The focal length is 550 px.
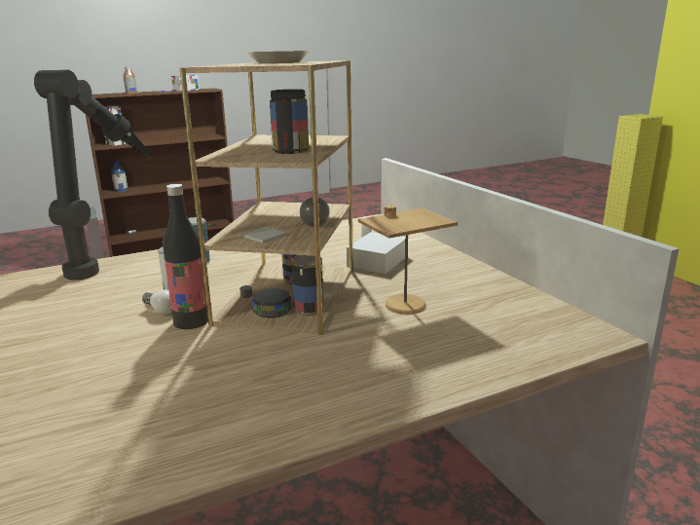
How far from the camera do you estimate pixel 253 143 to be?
1240 mm

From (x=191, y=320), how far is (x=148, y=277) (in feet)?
1.149

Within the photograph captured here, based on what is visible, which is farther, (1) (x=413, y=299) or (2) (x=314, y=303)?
(1) (x=413, y=299)

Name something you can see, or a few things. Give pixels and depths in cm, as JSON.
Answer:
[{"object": "plate", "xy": [278, 56], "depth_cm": 112.7}, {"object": "jar", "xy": [289, 121], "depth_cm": 107.7}, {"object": "can", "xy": [306, 284], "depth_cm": 116.3}, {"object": "tile", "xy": [264, 235], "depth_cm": 114.7}]

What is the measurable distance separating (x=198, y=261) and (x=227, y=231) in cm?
10.5

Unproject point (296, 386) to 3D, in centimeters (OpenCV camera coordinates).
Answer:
(-9.3, 21.5, 96.1)

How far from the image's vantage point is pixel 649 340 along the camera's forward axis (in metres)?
1.085

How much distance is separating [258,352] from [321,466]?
318 mm

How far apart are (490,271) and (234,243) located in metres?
0.683

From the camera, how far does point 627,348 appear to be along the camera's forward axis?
42.12 inches

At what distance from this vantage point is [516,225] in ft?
4.454

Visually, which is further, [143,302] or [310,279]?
[143,302]

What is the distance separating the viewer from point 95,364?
103.2 cm

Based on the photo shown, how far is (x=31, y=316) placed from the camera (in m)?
1.227

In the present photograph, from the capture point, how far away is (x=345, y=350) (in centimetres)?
107.3

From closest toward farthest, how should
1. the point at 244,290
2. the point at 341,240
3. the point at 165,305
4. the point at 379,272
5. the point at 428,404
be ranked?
the point at 428,404
the point at 165,305
the point at 244,290
the point at 379,272
the point at 341,240

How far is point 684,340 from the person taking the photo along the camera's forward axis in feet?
7.703

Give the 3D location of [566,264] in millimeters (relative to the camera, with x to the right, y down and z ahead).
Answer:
(480, 4, 1239)
